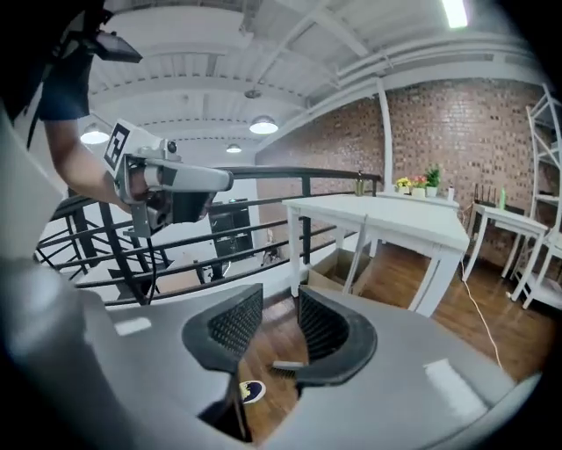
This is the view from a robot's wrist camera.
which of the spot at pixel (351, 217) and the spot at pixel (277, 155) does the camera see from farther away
Ranking the spot at pixel (351, 217) and the spot at pixel (277, 155) by depth, the farther comes out as the spot at pixel (277, 155).
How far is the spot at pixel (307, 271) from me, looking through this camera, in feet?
The z-distance from the camera to the spot at pixel (307, 271) is 3.8 ft.
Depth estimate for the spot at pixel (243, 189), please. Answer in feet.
From where the picture was taken, the spot at pixel (243, 189) is about 19.4 ft away.
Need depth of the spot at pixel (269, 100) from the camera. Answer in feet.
The spot at pixel (269, 100) is at a depth of 6.9 ft.
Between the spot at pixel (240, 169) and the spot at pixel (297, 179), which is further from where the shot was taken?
Looking at the spot at pixel (297, 179) and the spot at pixel (240, 169), the one further back is the spot at pixel (297, 179).
